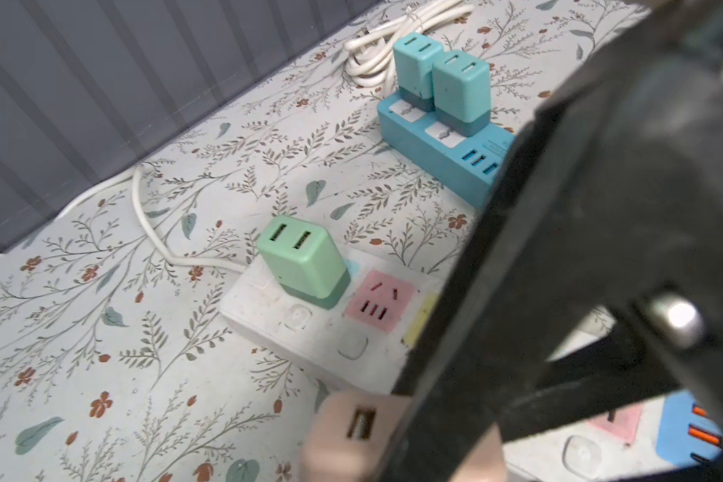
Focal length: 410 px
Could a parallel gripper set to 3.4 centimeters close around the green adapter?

no

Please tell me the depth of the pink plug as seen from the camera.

~7.7 centimeters

